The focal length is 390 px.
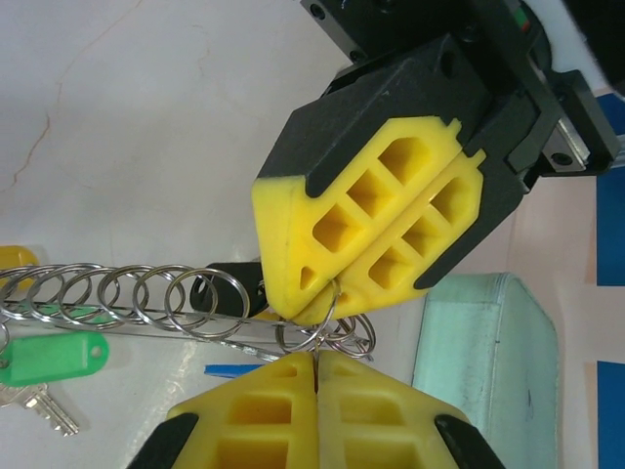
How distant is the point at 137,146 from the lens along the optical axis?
0.230 m

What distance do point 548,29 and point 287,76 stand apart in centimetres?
25.9

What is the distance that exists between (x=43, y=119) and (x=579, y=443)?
0.691 metres

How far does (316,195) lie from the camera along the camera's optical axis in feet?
0.284

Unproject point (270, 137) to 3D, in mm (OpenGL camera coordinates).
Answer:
(-32, 78, -307)

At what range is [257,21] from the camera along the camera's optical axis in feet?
1.013

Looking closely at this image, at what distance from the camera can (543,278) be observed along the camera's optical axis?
675 millimetres

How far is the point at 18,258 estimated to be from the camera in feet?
0.585

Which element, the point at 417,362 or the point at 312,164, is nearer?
the point at 312,164

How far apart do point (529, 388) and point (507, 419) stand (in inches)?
3.23

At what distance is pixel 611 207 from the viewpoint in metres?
0.675

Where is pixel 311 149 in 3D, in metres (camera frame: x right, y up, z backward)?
(0.000, 0.020, -0.091)

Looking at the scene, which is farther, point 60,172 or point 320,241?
point 60,172

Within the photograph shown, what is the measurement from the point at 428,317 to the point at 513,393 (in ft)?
0.371

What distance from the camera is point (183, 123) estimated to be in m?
0.253

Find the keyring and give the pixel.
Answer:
(127, 315)

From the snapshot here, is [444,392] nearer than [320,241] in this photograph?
No

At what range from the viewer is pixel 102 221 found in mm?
212
